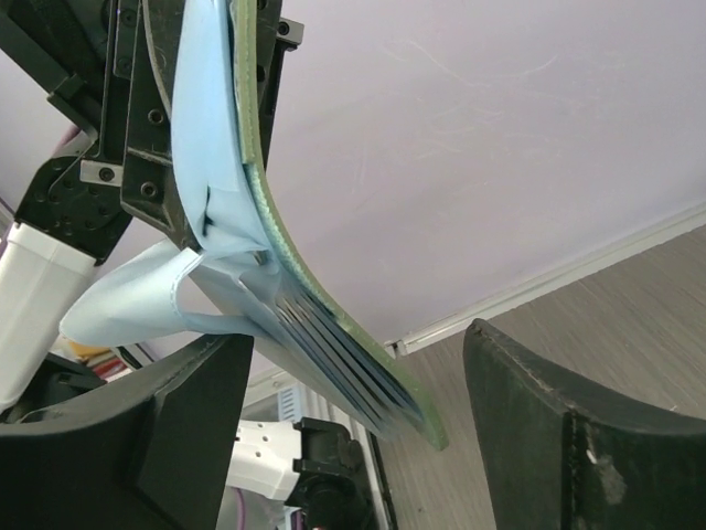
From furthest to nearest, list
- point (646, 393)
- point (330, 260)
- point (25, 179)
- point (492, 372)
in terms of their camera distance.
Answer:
point (330, 260), point (25, 179), point (646, 393), point (492, 372)

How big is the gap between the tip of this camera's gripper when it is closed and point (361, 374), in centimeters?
3.3

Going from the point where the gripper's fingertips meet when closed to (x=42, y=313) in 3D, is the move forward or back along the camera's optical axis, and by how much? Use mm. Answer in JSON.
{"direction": "forward", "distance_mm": 181}

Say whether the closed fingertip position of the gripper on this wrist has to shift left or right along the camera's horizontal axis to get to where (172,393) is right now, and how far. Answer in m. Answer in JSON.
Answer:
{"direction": "left", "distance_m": 0.035}

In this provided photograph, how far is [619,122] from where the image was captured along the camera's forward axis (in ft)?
2.268

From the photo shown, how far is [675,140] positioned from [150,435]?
862 millimetres

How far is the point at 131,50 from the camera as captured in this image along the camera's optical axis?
196 millimetres

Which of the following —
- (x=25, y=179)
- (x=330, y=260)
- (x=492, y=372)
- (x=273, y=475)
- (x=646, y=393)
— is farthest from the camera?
(x=330, y=260)

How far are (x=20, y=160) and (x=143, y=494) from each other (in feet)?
2.152

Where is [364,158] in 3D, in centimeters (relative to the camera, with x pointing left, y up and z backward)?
(-1.7, 14.7, -66.3)

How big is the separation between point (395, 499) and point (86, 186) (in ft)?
1.548

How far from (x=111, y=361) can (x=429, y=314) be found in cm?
51.7

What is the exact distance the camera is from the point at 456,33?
0.596m

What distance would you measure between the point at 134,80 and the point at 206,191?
0.344 ft

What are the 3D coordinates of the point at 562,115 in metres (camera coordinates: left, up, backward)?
(-0.298, 0.213, -0.672)

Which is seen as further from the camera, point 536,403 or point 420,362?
point 420,362

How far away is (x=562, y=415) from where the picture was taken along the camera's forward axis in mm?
77

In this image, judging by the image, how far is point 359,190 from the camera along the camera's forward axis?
26.97 inches

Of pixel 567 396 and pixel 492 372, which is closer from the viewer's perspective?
pixel 567 396

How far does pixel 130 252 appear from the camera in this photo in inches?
26.47

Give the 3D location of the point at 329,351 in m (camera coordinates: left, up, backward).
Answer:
(0.006, -0.021, -0.117)

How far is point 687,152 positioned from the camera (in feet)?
2.413

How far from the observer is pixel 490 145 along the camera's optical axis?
0.680 meters

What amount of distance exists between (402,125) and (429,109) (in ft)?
0.137

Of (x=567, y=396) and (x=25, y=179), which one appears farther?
(x=25, y=179)

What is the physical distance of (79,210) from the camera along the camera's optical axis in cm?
29.0

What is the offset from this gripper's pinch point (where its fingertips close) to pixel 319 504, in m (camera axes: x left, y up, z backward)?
(0.033, -0.217, -0.319)
